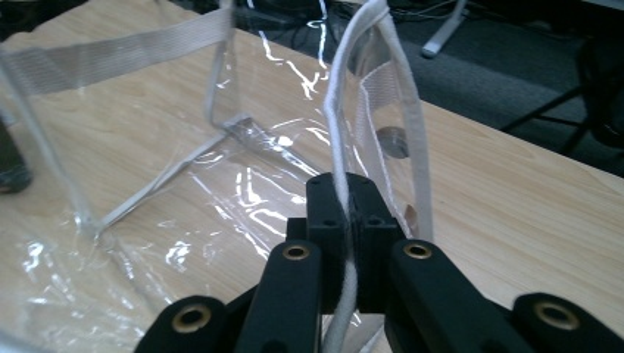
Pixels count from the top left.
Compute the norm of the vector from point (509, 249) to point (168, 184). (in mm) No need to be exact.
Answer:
331 mm
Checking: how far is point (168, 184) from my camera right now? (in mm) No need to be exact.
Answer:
319 mm
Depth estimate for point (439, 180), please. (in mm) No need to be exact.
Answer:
330 mm
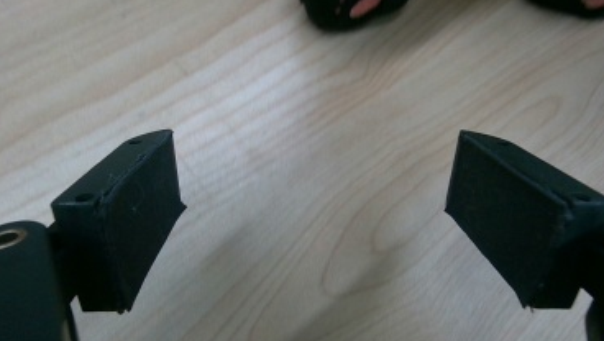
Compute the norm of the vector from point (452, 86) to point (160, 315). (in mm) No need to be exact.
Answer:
138 mm
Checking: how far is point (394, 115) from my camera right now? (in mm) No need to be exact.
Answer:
141 mm
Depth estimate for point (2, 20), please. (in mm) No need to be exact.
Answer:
153 mm
